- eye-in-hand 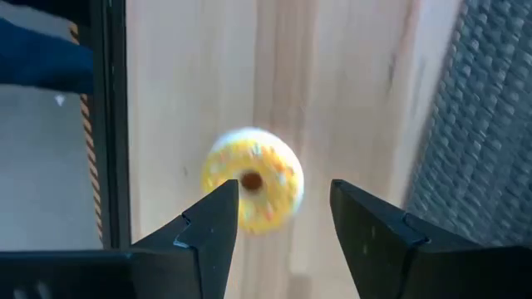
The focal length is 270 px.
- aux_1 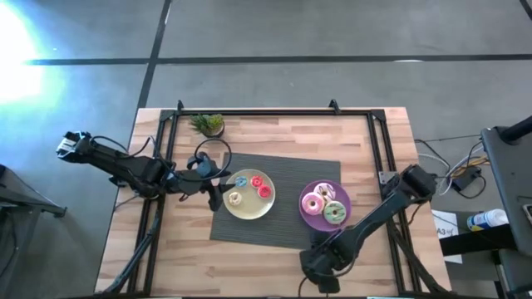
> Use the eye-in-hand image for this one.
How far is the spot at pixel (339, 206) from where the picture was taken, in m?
0.098 m
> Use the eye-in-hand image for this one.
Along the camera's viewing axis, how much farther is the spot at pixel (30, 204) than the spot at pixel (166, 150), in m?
0.866 m
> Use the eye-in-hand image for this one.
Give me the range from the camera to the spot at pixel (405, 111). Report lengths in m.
0.127 m
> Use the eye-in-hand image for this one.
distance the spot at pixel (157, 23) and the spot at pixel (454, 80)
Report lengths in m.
0.147 m
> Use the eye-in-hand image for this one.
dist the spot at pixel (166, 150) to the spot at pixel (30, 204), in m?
1.219 m
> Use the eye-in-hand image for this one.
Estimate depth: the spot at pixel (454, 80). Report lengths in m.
0.123 m
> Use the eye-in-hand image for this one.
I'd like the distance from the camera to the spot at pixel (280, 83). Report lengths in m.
0.134 m
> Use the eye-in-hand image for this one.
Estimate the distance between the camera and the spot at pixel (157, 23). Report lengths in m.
0.140 m
